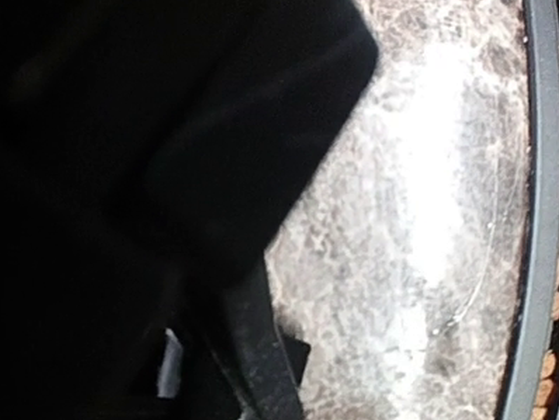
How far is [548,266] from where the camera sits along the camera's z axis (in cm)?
11.0

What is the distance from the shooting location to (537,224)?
0.111 metres

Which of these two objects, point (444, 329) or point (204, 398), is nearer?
point (204, 398)

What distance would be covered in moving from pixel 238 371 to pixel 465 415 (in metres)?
0.066

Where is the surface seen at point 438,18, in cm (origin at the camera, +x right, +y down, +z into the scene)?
(4.3, -5.0, 11.7)

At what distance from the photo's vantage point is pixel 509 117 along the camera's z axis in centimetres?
11.4

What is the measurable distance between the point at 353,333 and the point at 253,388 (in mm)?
38

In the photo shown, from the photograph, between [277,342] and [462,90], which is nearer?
[277,342]

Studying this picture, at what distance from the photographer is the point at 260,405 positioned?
8.1cm

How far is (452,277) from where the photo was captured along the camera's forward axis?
110 mm

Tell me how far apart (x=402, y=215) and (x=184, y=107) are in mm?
97

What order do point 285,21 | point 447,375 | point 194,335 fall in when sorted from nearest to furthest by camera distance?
point 285,21, point 194,335, point 447,375

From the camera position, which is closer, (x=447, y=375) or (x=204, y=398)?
(x=204, y=398)

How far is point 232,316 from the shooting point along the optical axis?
66 millimetres

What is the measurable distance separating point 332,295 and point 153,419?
0.050m

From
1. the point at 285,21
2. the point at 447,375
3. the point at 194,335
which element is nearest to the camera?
the point at 285,21

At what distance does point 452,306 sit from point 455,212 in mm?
22

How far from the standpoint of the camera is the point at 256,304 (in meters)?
0.069

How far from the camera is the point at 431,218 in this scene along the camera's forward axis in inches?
4.39

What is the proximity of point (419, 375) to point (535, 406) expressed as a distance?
0.039 meters

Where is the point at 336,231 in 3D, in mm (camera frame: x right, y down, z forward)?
(13, 5, 112)

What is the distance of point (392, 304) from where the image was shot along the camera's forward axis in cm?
11.0

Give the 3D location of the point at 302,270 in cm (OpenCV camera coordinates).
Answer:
(0.5, 1.4, 11.1)
